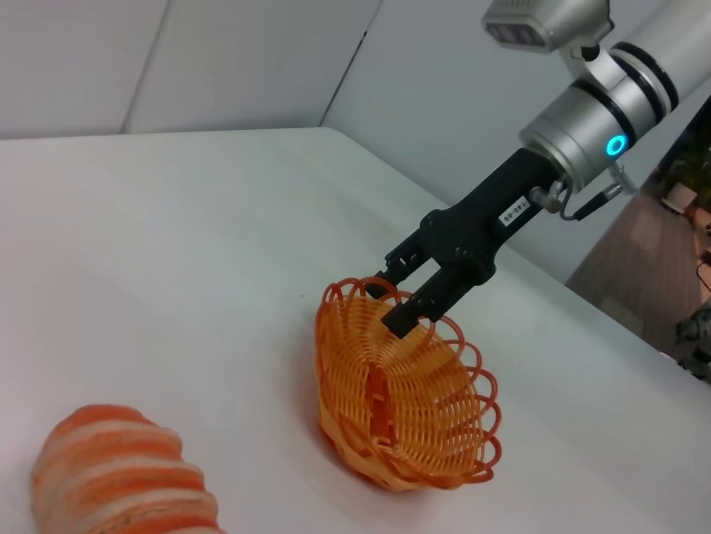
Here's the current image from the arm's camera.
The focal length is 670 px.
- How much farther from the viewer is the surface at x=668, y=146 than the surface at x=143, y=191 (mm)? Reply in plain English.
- Approximately 223 mm.
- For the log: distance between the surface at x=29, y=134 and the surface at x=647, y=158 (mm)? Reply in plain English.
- The distance is about 608 mm.
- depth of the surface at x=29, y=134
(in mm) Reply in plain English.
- Looks like 492 mm.
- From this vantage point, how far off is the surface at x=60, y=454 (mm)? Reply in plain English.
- 257 mm.
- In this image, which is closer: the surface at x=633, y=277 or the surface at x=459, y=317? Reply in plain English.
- The surface at x=459, y=317 is nearer.
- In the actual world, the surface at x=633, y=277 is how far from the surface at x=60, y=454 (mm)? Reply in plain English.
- 2794 mm
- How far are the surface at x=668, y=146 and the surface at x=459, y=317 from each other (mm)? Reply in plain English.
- It comes to 332 mm.
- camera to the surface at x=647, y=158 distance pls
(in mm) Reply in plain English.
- Depth: 743 mm.
